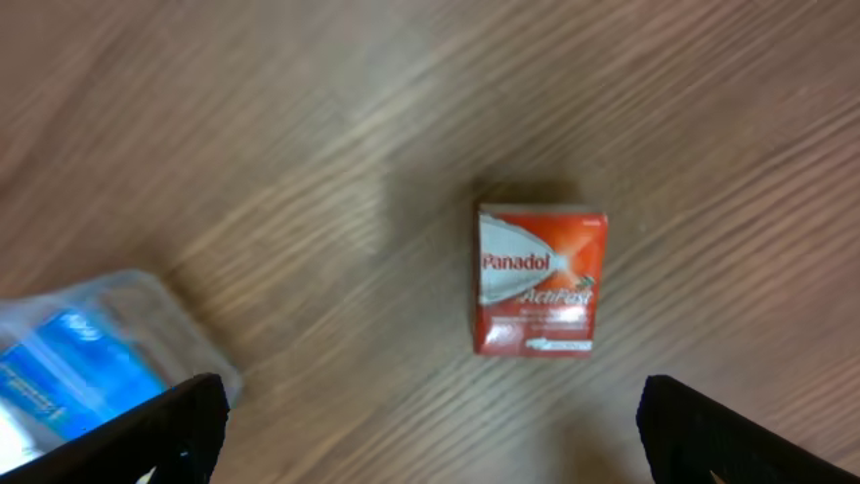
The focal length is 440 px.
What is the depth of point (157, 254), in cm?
28.4
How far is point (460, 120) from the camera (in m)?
0.260
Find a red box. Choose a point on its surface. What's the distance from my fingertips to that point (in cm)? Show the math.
Where the fingertips would meet: at (425, 400), depth ≈ 9.5 cm
Red box: at (542, 241), depth ≈ 24.5 cm
Ahead = object depth − fingertip depth = 24.5 − 9.5 = 15.0 cm
Right of the fingertips ≈ 6.5 cm
Down from the fingertips ≈ -3.4 cm
Distance = √(ahead² + right² + down²) = √(15.0² + 6.5² + (-3.4)²) = 16.7 cm
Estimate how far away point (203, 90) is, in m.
0.259
